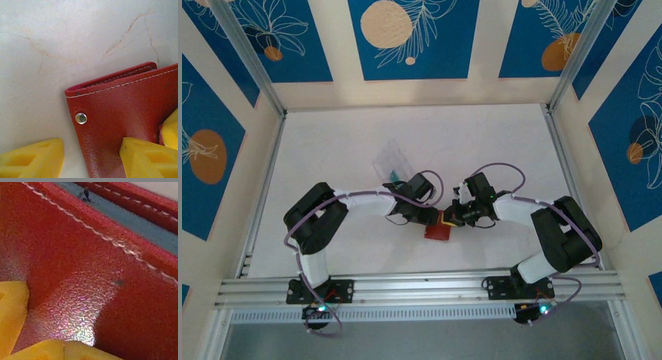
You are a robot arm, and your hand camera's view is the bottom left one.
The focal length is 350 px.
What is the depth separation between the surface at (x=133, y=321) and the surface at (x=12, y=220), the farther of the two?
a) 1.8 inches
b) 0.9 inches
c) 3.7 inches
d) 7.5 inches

b)

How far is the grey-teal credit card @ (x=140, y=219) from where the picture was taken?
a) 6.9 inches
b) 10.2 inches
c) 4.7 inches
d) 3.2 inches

d)

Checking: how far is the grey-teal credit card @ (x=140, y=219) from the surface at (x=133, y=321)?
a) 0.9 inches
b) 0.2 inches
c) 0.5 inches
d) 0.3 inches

a)

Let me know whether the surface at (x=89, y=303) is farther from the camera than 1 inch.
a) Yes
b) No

a)

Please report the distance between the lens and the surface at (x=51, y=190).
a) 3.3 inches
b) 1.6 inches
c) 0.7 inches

a)

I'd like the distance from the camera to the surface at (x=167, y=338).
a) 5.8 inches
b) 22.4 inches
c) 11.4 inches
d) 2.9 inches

d)

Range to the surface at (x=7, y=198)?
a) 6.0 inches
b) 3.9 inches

b)

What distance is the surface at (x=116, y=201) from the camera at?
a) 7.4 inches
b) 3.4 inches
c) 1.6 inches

b)

